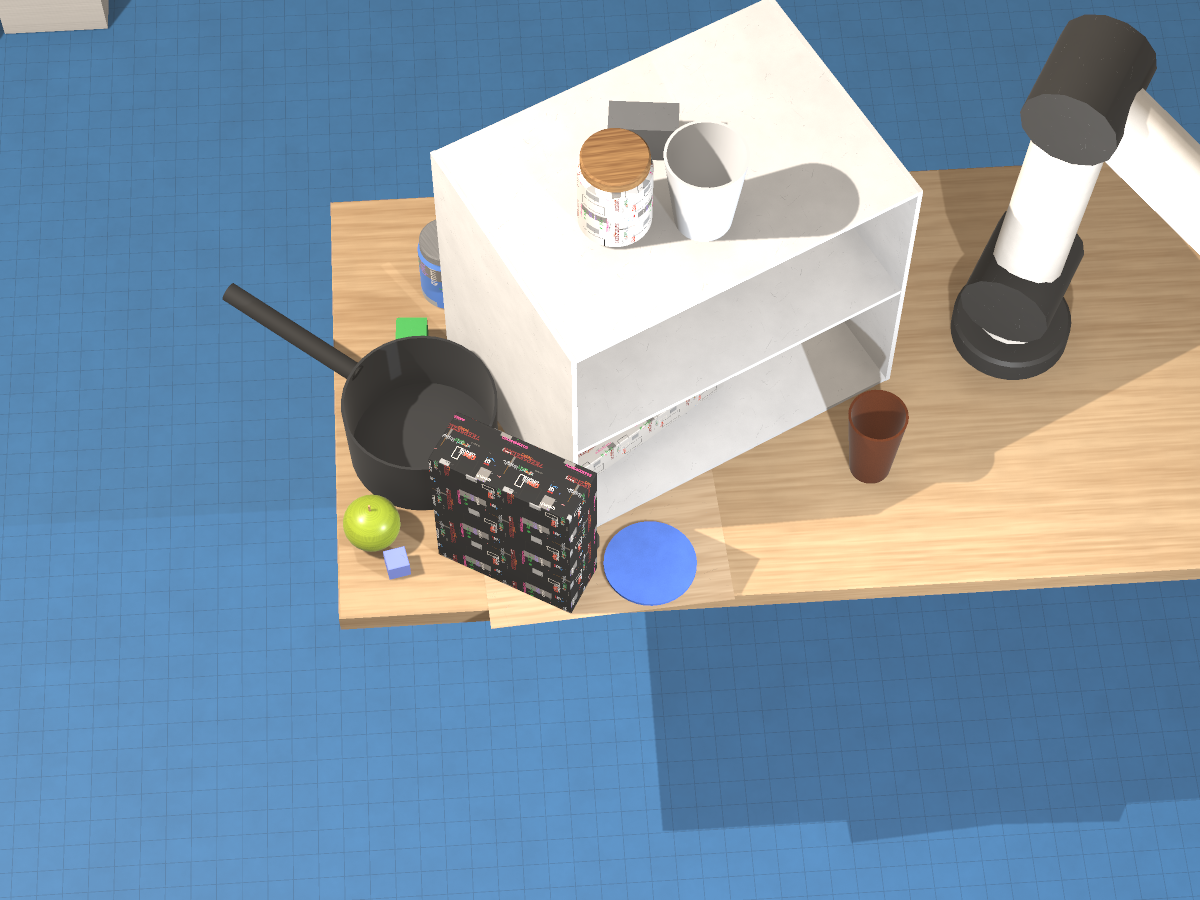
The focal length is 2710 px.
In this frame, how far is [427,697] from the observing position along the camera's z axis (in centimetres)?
356.9

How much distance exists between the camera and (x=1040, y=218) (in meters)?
2.836

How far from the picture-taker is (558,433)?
111.07 inches

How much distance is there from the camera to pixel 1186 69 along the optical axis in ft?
13.403

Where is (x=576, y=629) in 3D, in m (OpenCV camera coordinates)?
(-0.031, 0.239, 3.618)

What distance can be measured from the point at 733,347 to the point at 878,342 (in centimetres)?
23.6

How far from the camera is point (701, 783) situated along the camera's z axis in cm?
350.8

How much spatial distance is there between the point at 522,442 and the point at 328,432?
3.379 feet

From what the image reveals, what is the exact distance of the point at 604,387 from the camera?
9.340 ft

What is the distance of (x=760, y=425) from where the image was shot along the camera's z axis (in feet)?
9.950

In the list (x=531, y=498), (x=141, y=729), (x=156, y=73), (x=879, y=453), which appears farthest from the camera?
(x=156, y=73)

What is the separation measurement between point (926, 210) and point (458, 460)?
2.397ft

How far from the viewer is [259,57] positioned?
161.24 inches

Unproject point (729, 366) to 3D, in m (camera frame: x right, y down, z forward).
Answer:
(0.136, -0.088, 2.860)

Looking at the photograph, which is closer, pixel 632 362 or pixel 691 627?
pixel 632 362

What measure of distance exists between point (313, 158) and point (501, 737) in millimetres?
973

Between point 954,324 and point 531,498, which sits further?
point 954,324
